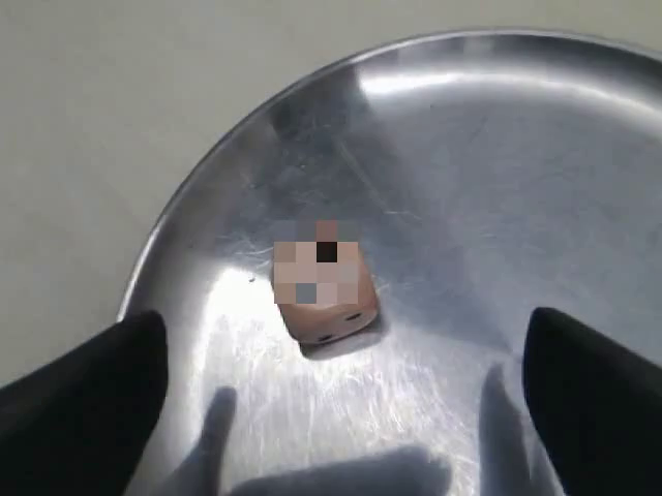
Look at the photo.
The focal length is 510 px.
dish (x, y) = (208,176)
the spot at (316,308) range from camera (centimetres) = 15.3
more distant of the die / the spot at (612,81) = spot at (612,81)
